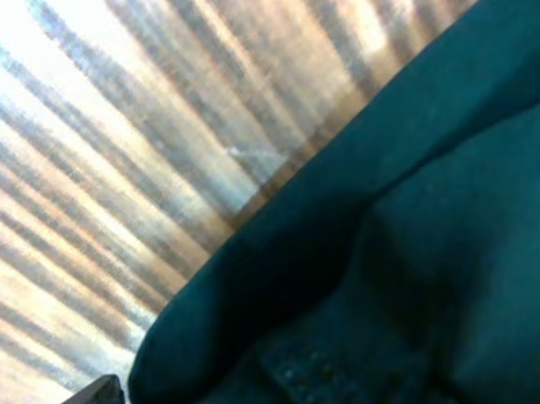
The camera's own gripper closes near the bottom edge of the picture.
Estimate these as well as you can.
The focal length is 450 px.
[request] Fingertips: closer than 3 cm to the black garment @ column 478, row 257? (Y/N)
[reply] N
